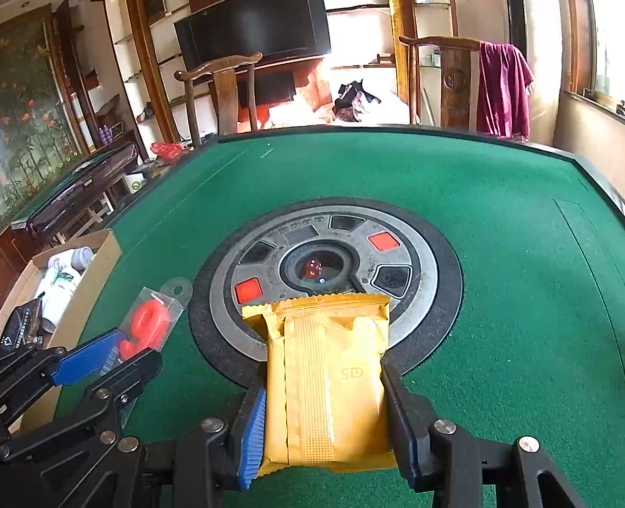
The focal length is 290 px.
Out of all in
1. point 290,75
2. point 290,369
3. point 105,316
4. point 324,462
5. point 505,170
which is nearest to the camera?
point 324,462

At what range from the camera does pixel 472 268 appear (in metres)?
0.215

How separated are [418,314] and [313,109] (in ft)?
7.034

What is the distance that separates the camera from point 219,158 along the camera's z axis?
556 mm

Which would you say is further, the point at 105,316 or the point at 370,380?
the point at 105,316

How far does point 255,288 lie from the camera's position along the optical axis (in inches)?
9.26

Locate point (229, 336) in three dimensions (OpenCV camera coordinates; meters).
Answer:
(-0.061, 0.059, 0.201)

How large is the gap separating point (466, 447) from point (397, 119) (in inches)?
73.69

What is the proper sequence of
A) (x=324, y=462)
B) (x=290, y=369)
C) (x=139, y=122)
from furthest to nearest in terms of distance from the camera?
(x=139, y=122) → (x=290, y=369) → (x=324, y=462)

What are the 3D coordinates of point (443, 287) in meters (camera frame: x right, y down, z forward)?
(0.099, 0.023, 0.204)

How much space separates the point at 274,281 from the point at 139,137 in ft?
10.374

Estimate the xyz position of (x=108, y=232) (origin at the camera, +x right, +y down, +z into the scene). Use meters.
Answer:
(-0.264, -0.037, 0.311)

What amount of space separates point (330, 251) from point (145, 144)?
307.7cm

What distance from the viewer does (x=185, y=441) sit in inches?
2.42

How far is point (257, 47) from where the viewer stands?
5.760ft

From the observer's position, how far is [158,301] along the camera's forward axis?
15.9 cm

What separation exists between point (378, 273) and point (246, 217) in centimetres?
17.9

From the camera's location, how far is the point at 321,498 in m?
0.108

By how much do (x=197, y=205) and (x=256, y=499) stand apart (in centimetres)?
36.7

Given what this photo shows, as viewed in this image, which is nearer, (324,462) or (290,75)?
(324,462)

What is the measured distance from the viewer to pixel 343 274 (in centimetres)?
23.1

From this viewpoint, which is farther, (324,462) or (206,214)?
(206,214)

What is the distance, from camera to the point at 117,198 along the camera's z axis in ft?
7.859
